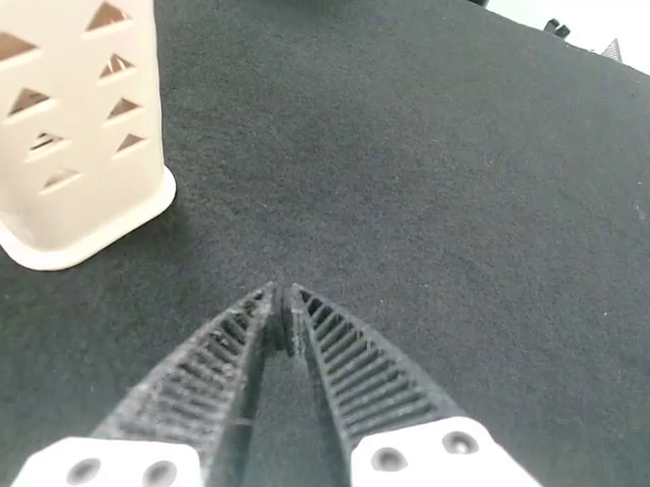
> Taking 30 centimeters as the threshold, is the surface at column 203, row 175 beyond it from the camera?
No.
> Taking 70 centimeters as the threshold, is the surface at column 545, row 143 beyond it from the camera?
No.
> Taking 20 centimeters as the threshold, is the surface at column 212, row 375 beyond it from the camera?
No.
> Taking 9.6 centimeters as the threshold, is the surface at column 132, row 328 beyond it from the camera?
Yes.
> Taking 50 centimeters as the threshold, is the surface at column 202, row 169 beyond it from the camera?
No.
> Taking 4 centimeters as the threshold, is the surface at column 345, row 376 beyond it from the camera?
Yes.
